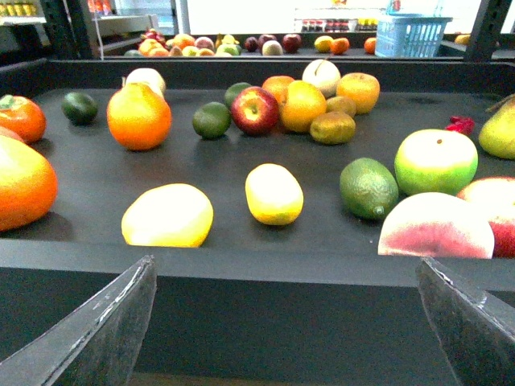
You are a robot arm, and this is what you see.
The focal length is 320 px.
Query: Sweeping right in the camera image, does the gripper travel toward or away from the pink-white fruit at 435,228?
Result: toward
Query: Suppose a radar at the camera lens pinged once. Would the echo off the green-white apple arrive after the echo off the pink-white fruit at 435,228?
Result: yes
Query: If this image were rotated 180 degrees, which side of the gripper would the green-white apple be on, right or left?
Result: left
